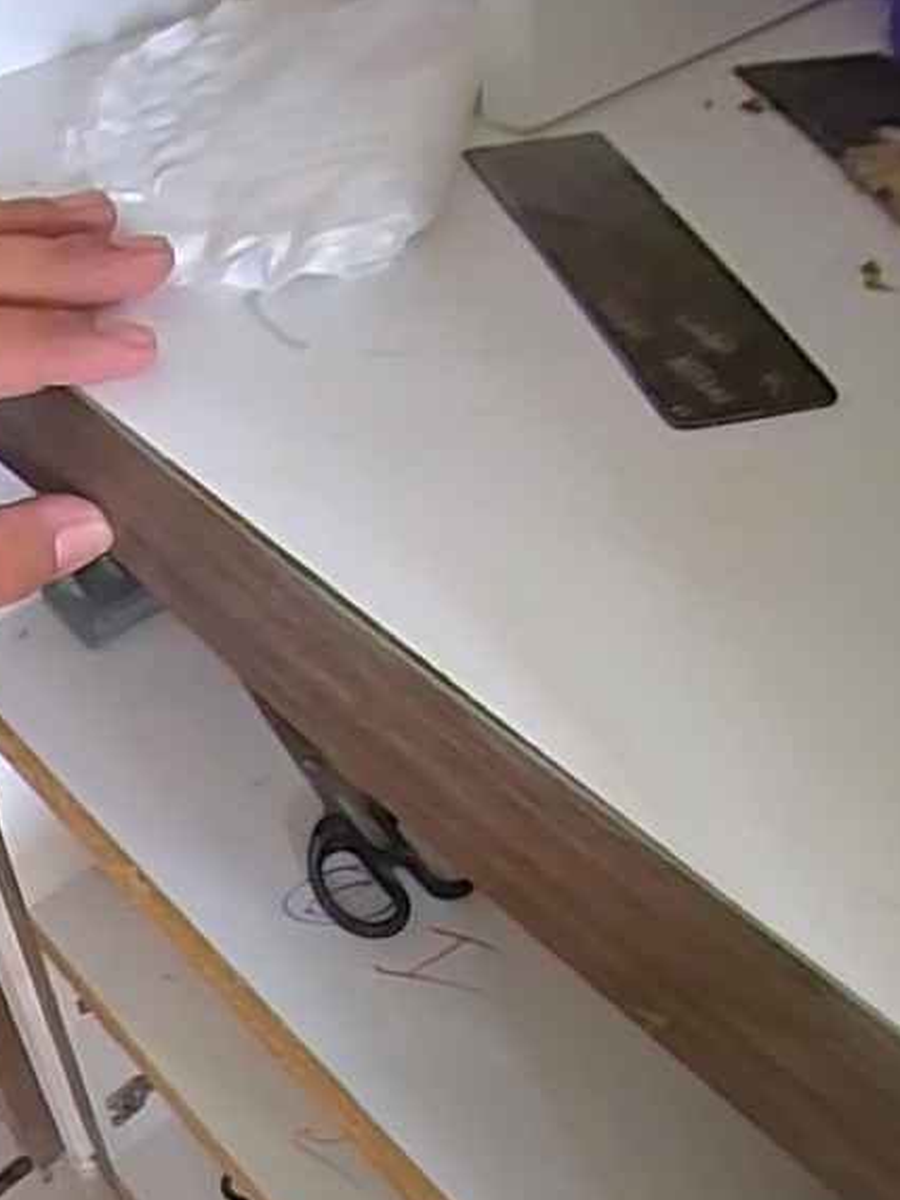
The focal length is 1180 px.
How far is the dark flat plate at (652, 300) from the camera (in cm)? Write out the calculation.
Opposite edges: (518, 141), (766, 420)
Physical size ~ 9.6 cm
Size in pixels = sqrt((766 - 518)**2 + (420 - 141)**2) = 373 px
Distance = focal length * physical size / size in pixels = 1180 * 9.6 / 373 = 30.4 cm
